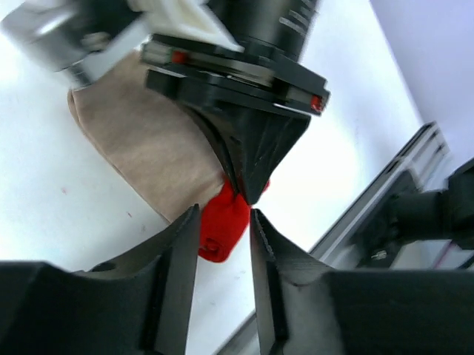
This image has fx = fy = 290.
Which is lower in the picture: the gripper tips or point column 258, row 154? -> the gripper tips
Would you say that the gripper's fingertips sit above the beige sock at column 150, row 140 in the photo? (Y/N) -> N
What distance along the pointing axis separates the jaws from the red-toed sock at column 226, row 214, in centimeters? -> 3.5 centimeters
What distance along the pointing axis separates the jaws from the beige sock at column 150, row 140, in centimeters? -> 8.0 centimeters
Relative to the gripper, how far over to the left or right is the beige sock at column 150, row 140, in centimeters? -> 6.0 centimeters left
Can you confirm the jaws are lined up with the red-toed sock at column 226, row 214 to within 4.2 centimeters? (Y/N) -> N
